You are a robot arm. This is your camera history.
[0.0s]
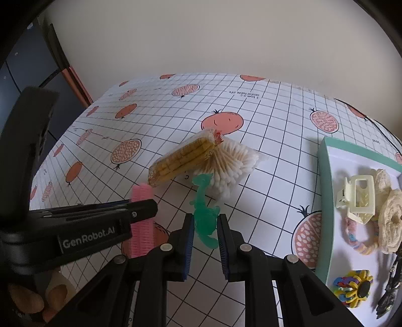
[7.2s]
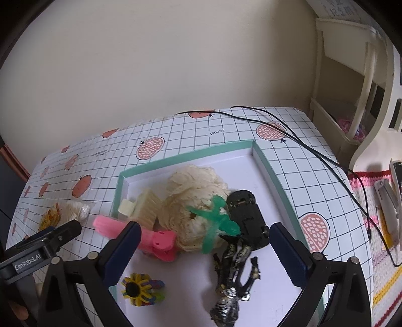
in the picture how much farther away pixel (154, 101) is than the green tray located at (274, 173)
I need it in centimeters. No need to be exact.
22 centimetres
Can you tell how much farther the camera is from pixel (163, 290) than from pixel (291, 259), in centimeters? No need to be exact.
7 centimetres
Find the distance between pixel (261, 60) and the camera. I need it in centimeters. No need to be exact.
30 centimetres
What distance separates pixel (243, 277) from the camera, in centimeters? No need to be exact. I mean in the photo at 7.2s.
14 centimetres
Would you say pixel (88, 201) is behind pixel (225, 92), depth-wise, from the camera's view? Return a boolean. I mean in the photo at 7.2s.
False
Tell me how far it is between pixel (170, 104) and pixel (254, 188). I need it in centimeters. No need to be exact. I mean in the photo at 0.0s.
27 centimetres
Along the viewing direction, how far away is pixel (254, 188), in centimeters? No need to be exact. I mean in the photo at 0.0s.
17 centimetres
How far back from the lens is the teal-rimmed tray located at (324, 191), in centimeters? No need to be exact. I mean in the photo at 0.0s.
14 centimetres
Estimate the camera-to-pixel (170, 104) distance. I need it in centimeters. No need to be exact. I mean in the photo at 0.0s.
32 centimetres
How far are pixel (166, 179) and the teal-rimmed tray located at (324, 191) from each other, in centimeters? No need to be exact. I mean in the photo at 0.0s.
18 centimetres
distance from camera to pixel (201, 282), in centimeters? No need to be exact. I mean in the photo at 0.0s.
13 centimetres
